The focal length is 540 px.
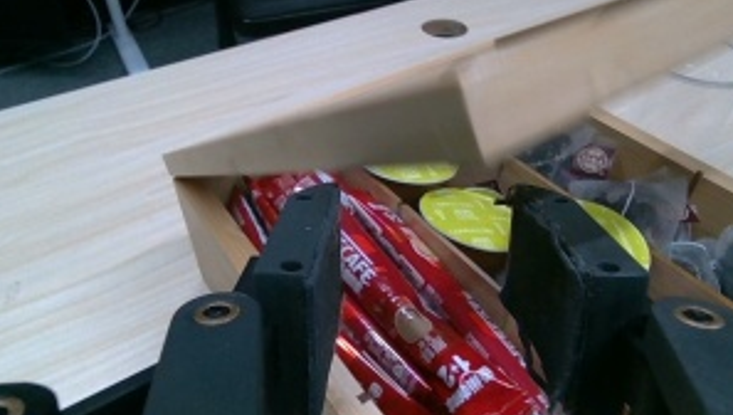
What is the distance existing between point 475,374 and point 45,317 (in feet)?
0.78

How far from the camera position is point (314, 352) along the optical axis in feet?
0.26

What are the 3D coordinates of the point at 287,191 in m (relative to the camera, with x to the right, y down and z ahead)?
(-0.036, -0.007, 0.251)

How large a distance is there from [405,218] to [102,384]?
0.551 feet

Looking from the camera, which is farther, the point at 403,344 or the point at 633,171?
the point at 633,171

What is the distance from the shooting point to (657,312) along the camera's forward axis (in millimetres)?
68

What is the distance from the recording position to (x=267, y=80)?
0.49 m

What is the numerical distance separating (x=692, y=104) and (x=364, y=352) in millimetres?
252

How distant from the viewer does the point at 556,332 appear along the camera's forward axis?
8.0 centimetres

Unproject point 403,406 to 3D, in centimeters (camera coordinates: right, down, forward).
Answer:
(1.3, 6.9, 18.5)

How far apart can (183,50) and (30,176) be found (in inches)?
67.45

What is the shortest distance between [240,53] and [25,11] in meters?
1.47

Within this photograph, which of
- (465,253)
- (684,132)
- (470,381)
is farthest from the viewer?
(684,132)

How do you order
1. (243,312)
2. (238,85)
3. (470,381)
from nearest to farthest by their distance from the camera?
(243,312), (470,381), (238,85)

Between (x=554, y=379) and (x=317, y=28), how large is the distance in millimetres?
543

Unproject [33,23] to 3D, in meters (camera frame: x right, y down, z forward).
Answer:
(-1.008, -0.558, 1.638)

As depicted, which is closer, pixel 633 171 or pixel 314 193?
pixel 314 193

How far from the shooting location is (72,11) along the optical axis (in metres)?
1.95

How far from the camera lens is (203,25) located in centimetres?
211.4

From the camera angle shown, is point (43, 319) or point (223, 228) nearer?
point (223, 228)

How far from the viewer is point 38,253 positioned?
1.079ft

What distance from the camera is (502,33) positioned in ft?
1.85

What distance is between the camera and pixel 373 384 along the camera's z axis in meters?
0.19
